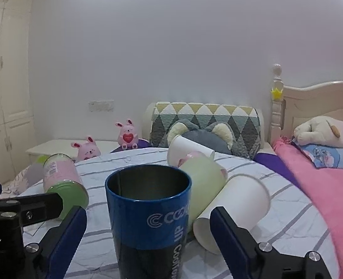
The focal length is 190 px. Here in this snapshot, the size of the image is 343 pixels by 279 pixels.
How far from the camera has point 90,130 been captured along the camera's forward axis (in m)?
1.56

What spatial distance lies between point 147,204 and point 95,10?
67.37 inches

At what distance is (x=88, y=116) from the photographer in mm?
1526

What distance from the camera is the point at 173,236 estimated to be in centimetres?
12.5

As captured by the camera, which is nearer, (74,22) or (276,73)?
(276,73)

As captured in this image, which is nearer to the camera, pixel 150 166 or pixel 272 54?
pixel 150 166

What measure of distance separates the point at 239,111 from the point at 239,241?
1.13 metres

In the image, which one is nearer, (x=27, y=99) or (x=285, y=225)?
(x=285, y=225)

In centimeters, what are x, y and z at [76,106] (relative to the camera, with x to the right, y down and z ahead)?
(-82.1, -30.7, 153.2)

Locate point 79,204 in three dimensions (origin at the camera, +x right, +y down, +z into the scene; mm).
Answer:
(-129, 91, 238)

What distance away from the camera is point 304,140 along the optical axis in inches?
36.40

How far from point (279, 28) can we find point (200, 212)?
53.38 inches

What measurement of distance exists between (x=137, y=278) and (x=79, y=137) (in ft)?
5.55

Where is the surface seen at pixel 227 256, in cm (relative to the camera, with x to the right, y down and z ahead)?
(3.2, 6.1, 8.7)

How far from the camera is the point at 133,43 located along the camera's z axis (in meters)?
1.27

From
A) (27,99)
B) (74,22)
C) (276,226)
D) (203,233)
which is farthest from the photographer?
(27,99)

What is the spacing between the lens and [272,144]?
1150 mm

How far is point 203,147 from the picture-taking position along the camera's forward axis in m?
0.40

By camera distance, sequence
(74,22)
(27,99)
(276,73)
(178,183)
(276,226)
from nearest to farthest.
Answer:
(178,183), (276,226), (276,73), (74,22), (27,99)

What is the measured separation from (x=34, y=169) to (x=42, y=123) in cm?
85.1

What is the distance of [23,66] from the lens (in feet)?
4.86

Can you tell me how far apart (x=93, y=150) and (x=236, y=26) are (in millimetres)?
1154

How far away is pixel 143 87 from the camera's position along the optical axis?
135.0 cm
